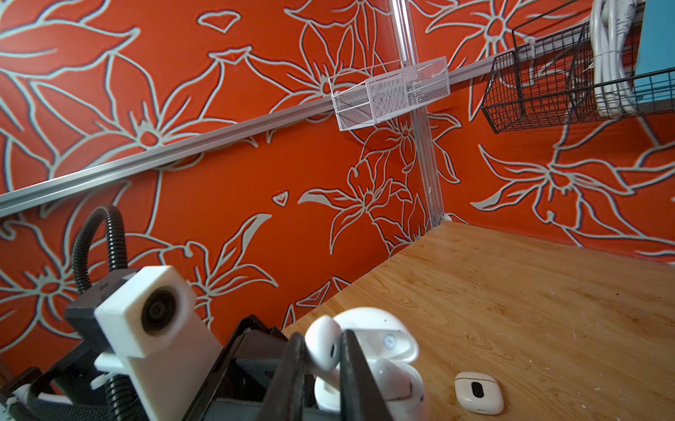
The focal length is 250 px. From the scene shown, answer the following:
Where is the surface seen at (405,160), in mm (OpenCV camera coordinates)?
(210, -147, 795)

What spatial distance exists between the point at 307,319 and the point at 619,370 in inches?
19.31

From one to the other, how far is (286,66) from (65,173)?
0.46 m

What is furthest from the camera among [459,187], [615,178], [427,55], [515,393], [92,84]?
[459,187]

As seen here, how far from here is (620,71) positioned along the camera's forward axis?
0.36 metres

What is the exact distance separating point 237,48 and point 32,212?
0.46 m

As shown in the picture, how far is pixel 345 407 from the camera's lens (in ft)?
0.21

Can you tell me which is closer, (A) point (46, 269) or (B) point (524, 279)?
(A) point (46, 269)

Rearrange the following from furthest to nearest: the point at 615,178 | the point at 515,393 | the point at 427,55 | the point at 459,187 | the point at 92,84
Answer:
the point at 459,187 → the point at 427,55 → the point at 615,178 → the point at 92,84 → the point at 515,393

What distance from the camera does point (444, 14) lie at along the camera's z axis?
0.62 metres

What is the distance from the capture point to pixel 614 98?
1.146 feet

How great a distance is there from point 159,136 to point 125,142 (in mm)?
56

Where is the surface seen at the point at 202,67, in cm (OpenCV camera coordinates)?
(-27.2, -27.1, 48.2)

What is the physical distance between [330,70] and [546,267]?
624 mm

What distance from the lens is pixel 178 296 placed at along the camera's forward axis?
132 millimetres

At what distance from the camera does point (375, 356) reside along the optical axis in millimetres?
117

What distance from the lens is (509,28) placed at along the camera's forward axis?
1.747ft

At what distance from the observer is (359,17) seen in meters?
0.65

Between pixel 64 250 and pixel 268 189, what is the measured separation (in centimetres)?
37.3

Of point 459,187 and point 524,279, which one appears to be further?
point 459,187

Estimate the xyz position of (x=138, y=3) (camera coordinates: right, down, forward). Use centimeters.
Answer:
(-35.9, -35.0, 41.8)

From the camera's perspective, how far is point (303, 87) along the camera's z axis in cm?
59.4

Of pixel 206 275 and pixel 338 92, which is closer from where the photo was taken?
pixel 206 275
